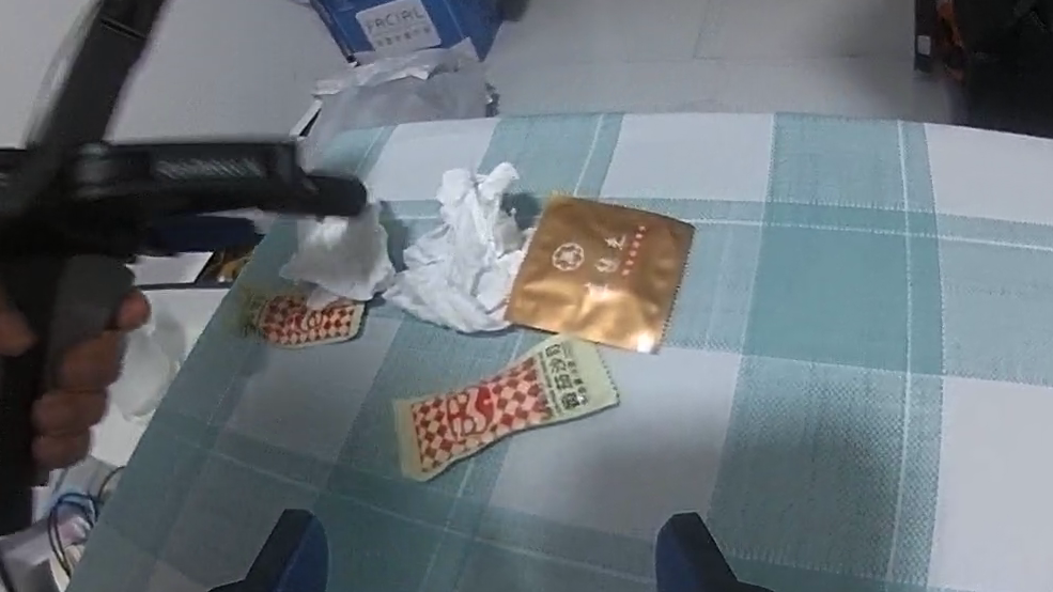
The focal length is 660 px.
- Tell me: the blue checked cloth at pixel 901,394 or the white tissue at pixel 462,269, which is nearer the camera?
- the blue checked cloth
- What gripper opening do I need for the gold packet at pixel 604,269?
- approximately 0.06 metres
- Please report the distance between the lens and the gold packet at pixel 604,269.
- approximately 0.24 metres
